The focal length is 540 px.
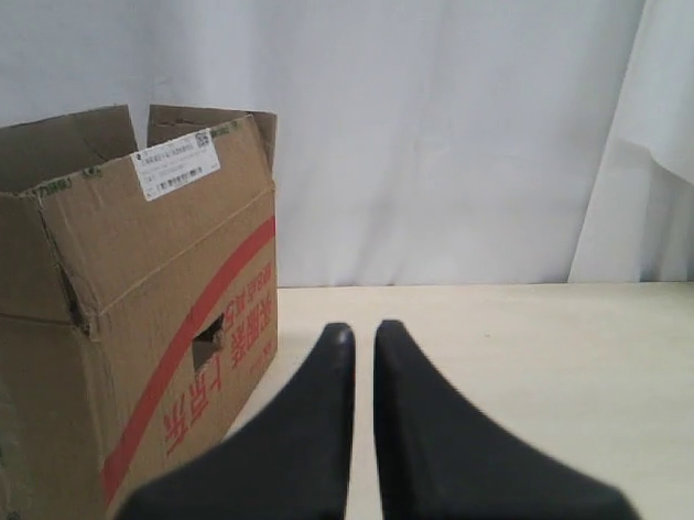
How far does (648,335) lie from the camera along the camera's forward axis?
2.082 feet

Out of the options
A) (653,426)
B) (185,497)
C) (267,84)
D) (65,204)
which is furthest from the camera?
(267,84)

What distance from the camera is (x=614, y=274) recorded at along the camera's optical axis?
76.3 centimetres

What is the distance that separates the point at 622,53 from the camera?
0.633 meters

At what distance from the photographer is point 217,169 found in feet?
1.360

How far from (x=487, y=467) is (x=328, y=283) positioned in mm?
678

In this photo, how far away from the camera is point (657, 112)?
0.630 metres

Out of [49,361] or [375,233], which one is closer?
[49,361]

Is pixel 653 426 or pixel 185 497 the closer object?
pixel 185 497

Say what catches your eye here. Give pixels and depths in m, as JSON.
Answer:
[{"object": "cardboard box", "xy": [161, 324], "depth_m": 0.341}]

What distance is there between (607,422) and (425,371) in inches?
18.39

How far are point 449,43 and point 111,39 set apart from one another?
14.84 inches

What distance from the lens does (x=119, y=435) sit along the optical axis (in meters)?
0.310

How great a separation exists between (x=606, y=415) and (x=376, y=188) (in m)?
0.355

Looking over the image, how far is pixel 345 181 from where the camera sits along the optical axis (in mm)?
678

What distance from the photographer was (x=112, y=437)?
30.6cm

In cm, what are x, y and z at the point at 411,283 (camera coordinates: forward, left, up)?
(74.9, -8.9, -3.2)

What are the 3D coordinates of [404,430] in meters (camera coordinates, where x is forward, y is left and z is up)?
(0.075, -0.008, -0.023)
